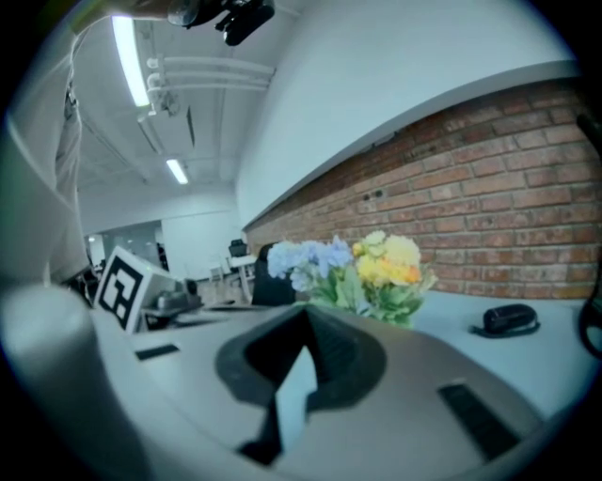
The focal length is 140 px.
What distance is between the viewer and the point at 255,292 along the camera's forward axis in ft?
3.895

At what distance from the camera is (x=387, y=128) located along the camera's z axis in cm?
41.7

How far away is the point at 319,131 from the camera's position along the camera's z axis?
0.675 m

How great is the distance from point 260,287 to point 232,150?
3134 mm

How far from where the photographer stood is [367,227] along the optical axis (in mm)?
696

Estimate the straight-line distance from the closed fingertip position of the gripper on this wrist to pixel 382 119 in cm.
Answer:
62.2

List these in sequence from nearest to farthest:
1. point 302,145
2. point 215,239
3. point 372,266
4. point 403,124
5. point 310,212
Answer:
point 372,266 < point 403,124 < point 302,145 < point 310,212 < point 215,239

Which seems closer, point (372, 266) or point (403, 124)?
point (372, 266)

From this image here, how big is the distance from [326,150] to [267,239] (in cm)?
184.8

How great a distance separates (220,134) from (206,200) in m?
2.260

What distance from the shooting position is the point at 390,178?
54.3 cm

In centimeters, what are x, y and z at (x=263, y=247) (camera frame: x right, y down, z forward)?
(-38.0, 11.6, 130.5)

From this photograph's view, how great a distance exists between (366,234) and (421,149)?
46.6cm

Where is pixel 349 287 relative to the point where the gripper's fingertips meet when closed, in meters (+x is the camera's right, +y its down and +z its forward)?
(0.080, 0.030, 0.106)

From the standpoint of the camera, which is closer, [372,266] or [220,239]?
[372,266]

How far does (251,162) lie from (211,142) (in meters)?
1.442

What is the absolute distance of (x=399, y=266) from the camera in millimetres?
189

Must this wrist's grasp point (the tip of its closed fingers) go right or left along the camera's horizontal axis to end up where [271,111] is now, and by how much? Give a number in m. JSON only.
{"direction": "left", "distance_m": 0.328}

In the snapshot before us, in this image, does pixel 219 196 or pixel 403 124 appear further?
pixel 219 196

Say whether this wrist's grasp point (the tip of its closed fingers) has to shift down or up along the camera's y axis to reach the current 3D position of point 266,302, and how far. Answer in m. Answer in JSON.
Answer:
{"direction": "down", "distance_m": 0.522}

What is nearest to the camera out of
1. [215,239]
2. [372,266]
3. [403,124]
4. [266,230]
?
[372,266]

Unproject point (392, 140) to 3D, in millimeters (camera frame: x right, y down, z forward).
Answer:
(388, -416, 488)

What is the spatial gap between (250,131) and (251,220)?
1557mm

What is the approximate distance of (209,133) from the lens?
2111mm

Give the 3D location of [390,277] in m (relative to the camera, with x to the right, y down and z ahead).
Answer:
(0.131, 0.064, 0.188)

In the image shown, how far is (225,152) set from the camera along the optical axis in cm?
274.9

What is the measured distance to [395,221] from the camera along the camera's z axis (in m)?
0.561
